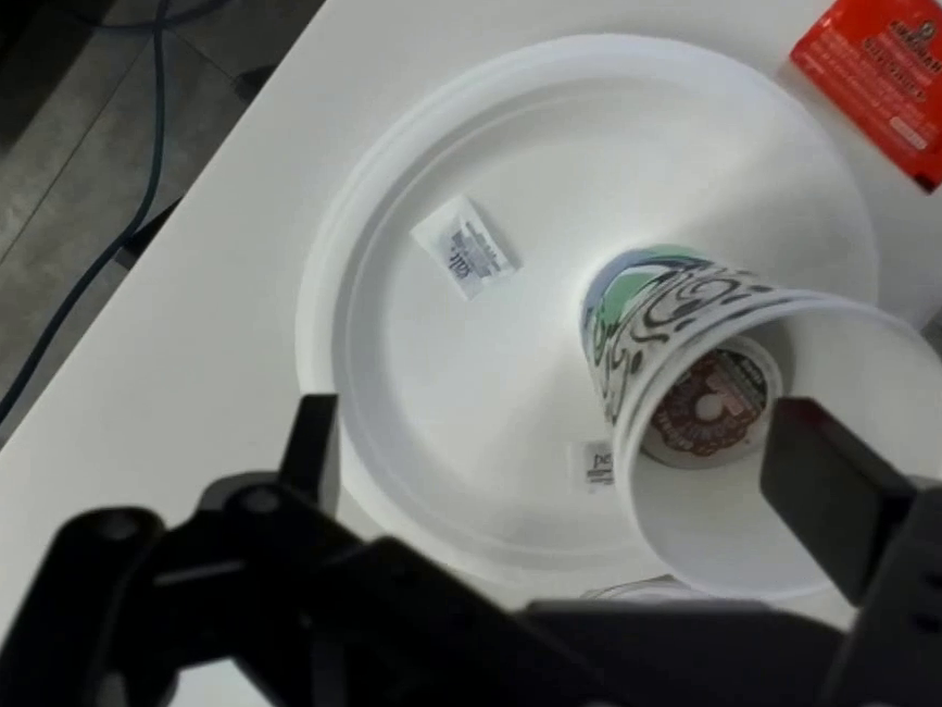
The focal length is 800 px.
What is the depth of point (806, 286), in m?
0.32
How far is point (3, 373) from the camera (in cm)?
130.0
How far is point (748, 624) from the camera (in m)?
0.09
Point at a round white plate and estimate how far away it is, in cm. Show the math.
Location: (615, 141)
Edges: (385, 528), (744, 66)
Span in pixels = sqrt((744 - 385)^2 + (528 - 66)^2) = 585 px
Actual span: about 22.7 cm
Depth = focal length * actual span / span in pixels = 800 * 22.7 / 585 = 31.0 cm
